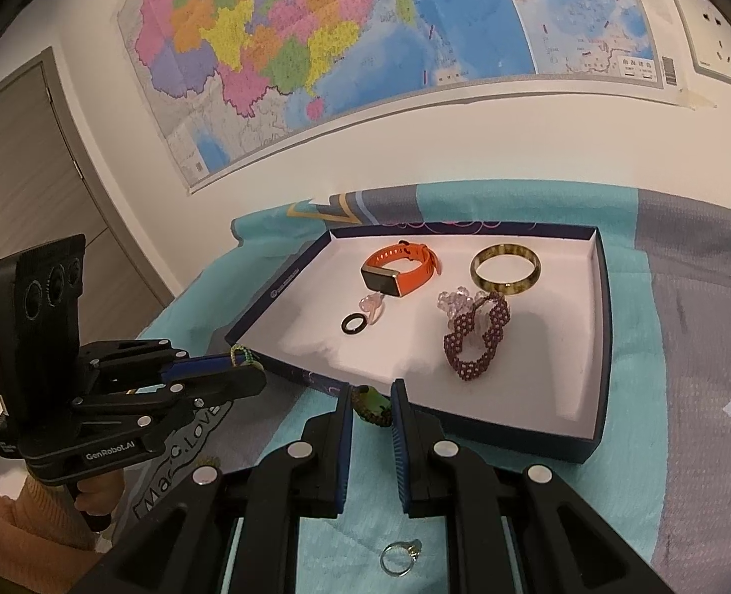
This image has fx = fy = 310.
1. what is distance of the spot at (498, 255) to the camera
about 0.263 m
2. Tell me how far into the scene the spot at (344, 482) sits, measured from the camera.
about 0.074 m
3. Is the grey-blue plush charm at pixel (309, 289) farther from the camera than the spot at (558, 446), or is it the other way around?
not in frame
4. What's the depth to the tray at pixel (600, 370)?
about 0.134 m
